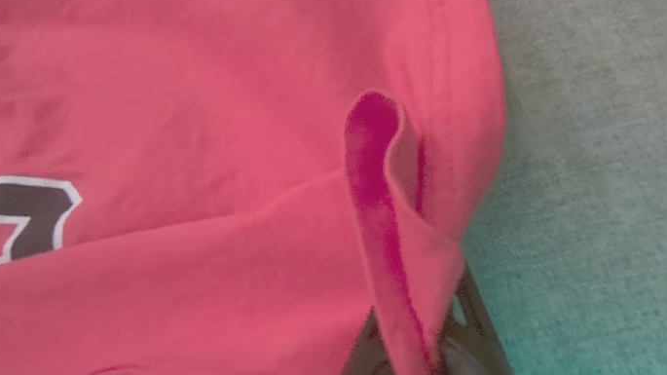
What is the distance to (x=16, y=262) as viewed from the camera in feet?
0.462

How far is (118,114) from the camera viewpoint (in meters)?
0.168

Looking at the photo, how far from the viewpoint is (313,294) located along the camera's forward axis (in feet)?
0.384

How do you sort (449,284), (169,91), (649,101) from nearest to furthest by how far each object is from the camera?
(449,284) < (649,101) < (169,91)

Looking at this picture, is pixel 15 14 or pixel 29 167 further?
pixel 15 14

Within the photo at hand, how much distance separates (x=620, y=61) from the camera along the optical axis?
125 mm

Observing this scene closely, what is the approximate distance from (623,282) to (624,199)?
0.021 metres

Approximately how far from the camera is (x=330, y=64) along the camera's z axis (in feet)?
0.464

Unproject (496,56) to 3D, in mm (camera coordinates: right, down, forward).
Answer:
(42, -34, 123)

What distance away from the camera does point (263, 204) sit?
0.134 m

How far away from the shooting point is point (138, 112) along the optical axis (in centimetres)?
16.5

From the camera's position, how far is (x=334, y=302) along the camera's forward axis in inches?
4.52

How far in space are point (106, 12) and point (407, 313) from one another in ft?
0.554

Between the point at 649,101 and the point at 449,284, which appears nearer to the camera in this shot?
the point at 449,284

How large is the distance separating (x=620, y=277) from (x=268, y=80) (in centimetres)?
11.1

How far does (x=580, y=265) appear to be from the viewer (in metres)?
0.102

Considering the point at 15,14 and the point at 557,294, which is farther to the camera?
the point at 15,14

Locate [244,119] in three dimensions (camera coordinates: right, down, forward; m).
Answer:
(-0.025, -0.020, 0.151)

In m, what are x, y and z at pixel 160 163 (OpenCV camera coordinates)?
(-0.049, -0.007, 0.150)

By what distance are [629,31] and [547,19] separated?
0.94 inches

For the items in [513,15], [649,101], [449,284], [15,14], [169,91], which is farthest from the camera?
[15,14]

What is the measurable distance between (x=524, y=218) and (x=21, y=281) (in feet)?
0.427
